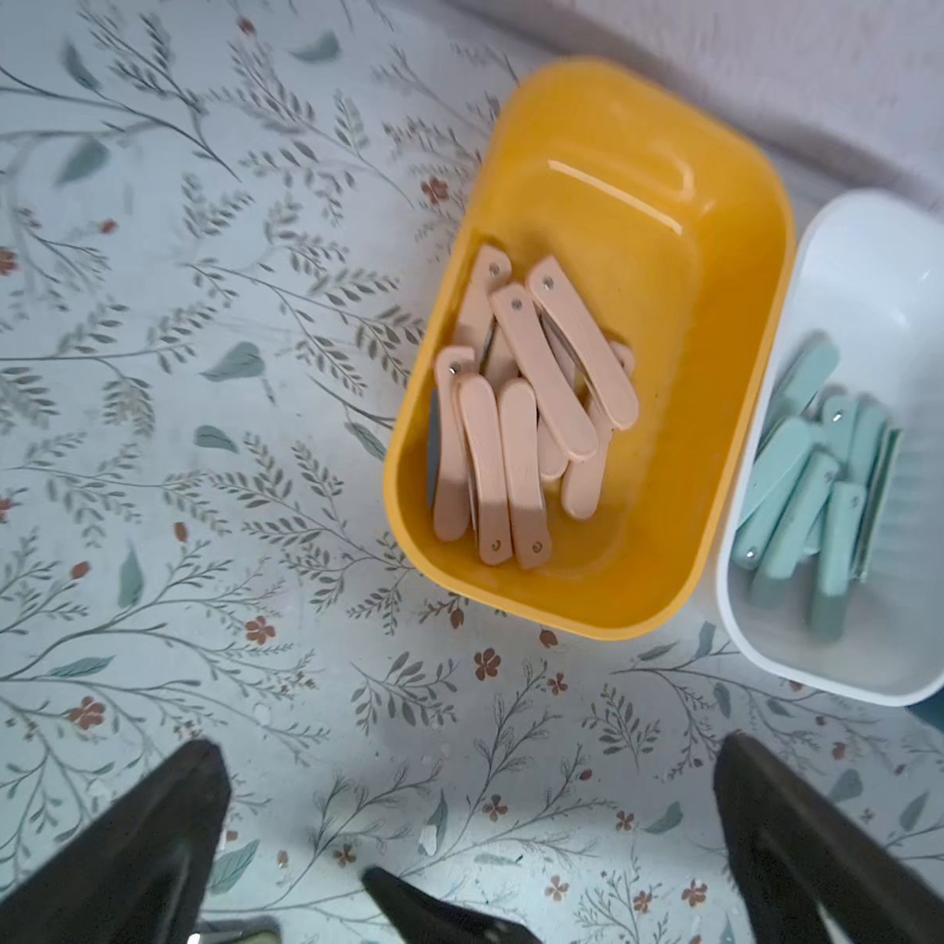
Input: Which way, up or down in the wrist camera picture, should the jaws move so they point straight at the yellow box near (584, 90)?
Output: up
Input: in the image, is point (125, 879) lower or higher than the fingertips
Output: lower
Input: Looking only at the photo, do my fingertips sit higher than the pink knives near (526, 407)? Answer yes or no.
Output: no
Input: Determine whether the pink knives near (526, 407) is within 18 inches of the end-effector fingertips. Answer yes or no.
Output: yes
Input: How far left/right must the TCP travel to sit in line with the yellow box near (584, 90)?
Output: 1.9 inches right
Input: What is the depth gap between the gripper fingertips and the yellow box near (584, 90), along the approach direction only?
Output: roughly 9.6 inches
